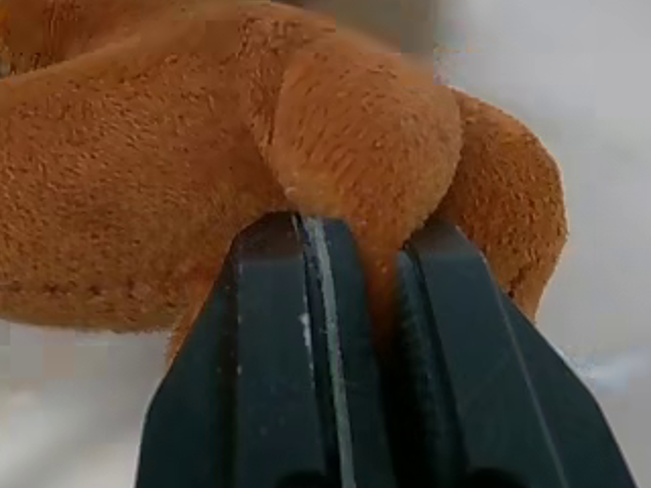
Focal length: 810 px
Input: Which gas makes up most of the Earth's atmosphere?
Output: Nitrogen
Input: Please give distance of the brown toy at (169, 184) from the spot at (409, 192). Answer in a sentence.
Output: A string stretched from the brown toy at (169, 184) to the spot at (409, 192) would measure 37 millimetres.
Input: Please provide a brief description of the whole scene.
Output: A soft, fuzzy, orange-brown object resembling a plush toy is seen close up against a pale background. The two dark jaws of a gripper extend from the bottom of the view, and part of the fabric is pinched between them.
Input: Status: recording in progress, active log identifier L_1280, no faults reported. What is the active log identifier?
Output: L_1280
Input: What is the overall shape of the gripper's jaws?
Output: Angular, tapering towards the tips
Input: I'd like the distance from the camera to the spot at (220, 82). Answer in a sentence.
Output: The spot at (220, 82) lies at roughly 108 millimetres from the camera.
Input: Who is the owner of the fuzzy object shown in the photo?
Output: The photo does not show who owns it.
